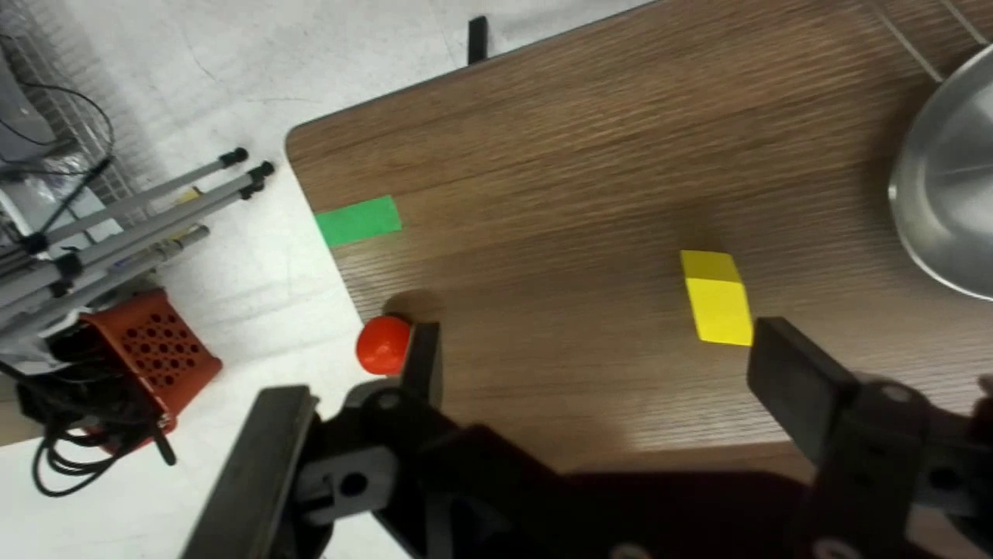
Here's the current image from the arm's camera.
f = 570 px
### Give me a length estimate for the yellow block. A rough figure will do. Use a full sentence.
Based on the photo, the length of the yellow block is estimated at 2 in.

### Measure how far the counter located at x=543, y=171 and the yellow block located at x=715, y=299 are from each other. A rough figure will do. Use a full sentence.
The yellow block lies at a distance from the counter of about 5 in.

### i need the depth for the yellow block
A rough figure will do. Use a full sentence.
Measured from the camera, the yellow block is 12 in away.

